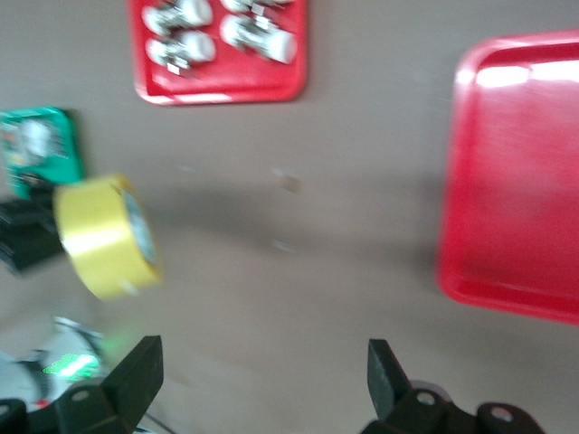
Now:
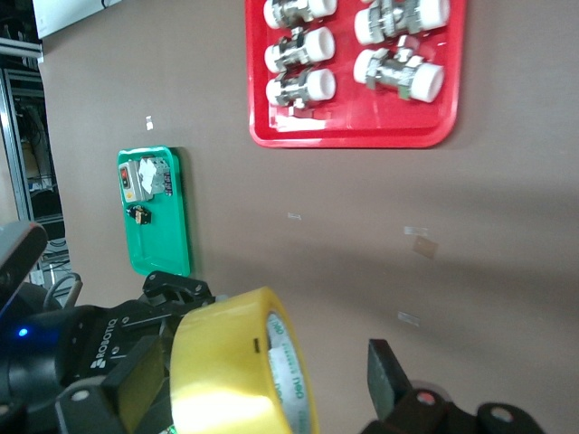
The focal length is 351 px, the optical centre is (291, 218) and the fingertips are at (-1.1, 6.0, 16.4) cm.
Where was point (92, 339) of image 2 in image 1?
out of view
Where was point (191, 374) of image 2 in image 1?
[74, 219]
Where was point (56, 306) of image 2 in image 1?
out of view
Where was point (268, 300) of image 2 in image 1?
[124, 182]
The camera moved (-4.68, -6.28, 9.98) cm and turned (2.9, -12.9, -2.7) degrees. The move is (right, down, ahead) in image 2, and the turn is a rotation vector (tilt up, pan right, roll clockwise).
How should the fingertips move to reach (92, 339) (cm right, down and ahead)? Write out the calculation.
Match in image 1: out of view, so can't triangulate
Depth ~ 23.4 cm
Right of the camera ~ -13.4 cm
Down from the camera ~ 8.2 cm
From the fingertips = (right, down, depth) - fingertips = (-13.4, 8.2, 23.4) - (-1.1, 6.0, 16.4) = (-12.3, 2.2, 7.0) cm
Would closing now pinch that exact spot? no
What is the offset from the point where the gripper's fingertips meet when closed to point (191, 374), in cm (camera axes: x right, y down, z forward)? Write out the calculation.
Match in image 1: (74, 219)
Lens distortion: small
Corrected for the turn = (74, 219) rotated by (-2.9, 12.9, 2.7) degrees = (171, 228)
Shift in y = 228 - 374 = -146 px
Pixels from centre = 228 - 218 = 10 px
Depth = (focal length * move down - pixels from centre * move ahead) / shift = (351 * (-6.28) - 10 * 9.98) / (-146) = (-2204.28 - 99.8) / (-146) = -2304.08 / (-146) = 15.8 cm
Right of the camera = (x - centre x) * depth / focal length = (191 - 291) * 15.8 / 351 = -4.5 cm
Down from the camera = (y - centre y) * depth / focal length = (374 - 218) * 15.8 / 351 = 7.0 cm
From the fingertips = (right, down, depth) - fingertips = (-4.5, 7.0, 15.8) - (-1.1, 6.0, 16.4) = (-3.4, 1.0, -0.6) cm
Would closing now pinch that exact spot? maybe
